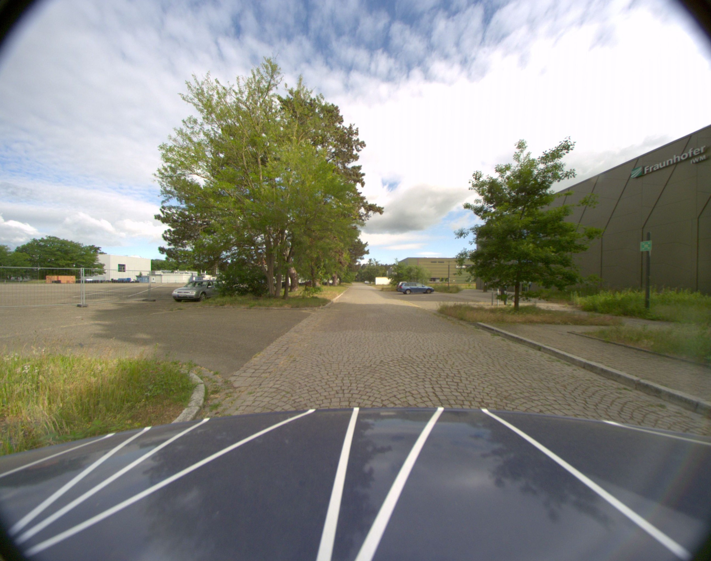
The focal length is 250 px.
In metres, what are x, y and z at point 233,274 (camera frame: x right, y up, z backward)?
(-7.38, 0.50, -14.88)

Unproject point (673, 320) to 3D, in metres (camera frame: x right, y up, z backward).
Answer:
(11.96, -1.39, -9.43)

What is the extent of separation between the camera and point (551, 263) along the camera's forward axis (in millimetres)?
8826

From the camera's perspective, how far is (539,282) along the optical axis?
9.87 meters

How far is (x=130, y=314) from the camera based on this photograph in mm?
11473

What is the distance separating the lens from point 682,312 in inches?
393

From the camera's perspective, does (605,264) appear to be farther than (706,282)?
Yes

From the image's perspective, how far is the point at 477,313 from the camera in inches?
425

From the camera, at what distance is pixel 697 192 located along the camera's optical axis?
1408 cm

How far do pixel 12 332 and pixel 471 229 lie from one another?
1679 centimetres

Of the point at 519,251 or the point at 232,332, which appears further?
the point at 519,251

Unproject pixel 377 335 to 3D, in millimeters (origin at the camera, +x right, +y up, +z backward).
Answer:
(625, -1581, -7605)

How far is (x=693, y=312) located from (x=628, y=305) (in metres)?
1.81

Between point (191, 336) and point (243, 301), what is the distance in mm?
6921

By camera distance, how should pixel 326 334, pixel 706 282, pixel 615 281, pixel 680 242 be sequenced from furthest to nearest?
pixel 615 281
pixel 680 242
pixel 706 282
pixel 326 334

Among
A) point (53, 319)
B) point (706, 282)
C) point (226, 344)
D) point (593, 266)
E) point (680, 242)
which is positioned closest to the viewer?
point (226, 344)

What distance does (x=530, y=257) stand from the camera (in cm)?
868

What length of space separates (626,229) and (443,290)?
61.6ft

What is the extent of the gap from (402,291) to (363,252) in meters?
18.4

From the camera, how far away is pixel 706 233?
45.1ft

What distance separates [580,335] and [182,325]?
1272 centimetres

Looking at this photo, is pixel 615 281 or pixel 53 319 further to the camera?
pixel 615 281

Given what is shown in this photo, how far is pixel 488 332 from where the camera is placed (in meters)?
8.17
